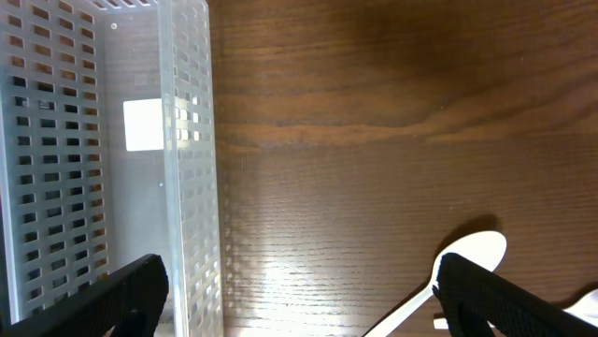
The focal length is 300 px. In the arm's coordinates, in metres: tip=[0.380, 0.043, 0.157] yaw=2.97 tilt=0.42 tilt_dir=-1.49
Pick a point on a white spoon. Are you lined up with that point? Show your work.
White spoon: at (480, 247)
Going straight down, the gripper lands at: (318, 203)
Gap right in the picture ≈ 0.128 m
Gap up in the picture ≈ -0.031 m
Picture right, in the arm's axes = (cos(yaw), sin(yaw)) = (cos(2.97), sin(2.97)) = (-0.985, 0.171)
Picture up, in the arm's axes = (-sin(yaw), cos(yaw)) = (-0.171, -0.985)
Move = gap right × picture right + gap up × picture up = 0.128 × (-0.985, 0.171) + (-0.031) × (-0.171, -0.985) = (-0.121, 0.052) m
Goal = tip + move = (0.380, 0.043) + (-0.121, 0.052) = (0.259, 0.095) m
Distance to move = √((-0.121)² + 0.052²) = 0.132 m
Lined up (within 0.02 m)? 0.132 ≥ 0.02, so no
